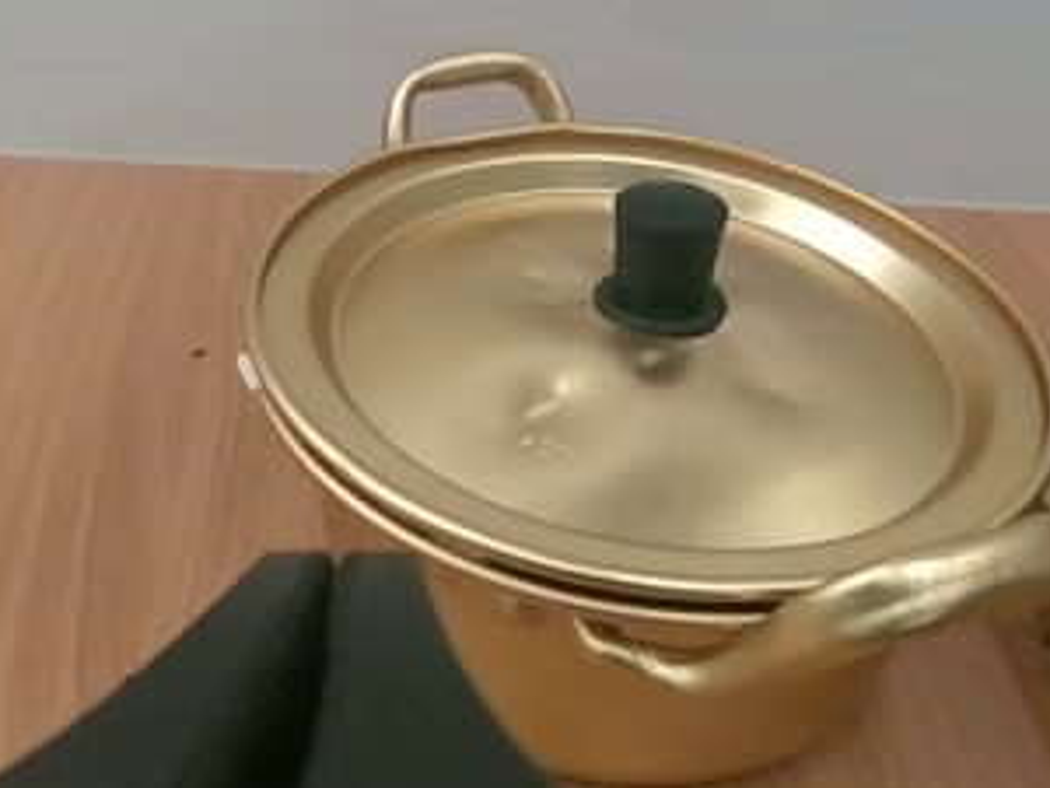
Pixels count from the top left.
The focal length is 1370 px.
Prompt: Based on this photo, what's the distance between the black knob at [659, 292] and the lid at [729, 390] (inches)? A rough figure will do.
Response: 1 inch

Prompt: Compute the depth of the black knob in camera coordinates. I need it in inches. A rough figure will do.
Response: 11 inches

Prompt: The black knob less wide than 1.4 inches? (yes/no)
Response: Yes

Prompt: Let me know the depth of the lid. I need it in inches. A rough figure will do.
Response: 11 inches

